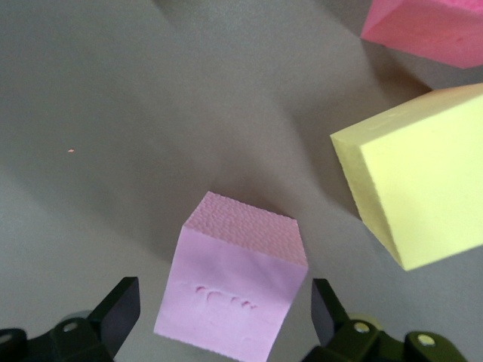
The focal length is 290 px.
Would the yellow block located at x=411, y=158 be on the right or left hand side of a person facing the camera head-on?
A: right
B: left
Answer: B
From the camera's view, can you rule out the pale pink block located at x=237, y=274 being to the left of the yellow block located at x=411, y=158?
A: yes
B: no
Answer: B
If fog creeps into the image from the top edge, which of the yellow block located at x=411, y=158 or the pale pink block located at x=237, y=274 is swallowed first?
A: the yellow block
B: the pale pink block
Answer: A
